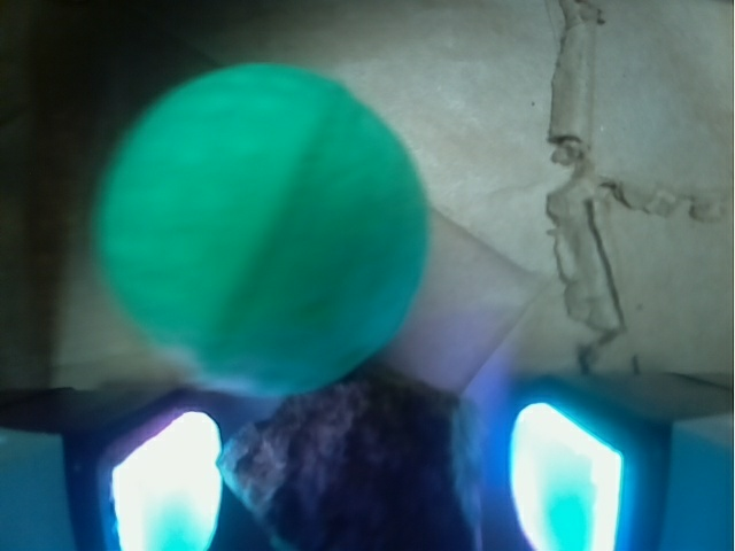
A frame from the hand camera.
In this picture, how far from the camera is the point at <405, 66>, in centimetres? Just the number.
6.8
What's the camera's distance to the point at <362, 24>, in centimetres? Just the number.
6.8
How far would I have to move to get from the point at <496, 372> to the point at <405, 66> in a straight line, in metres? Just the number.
0.058
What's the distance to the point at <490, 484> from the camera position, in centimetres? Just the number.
6.9
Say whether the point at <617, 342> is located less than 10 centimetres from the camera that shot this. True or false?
True.
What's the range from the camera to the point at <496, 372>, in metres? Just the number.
0.068
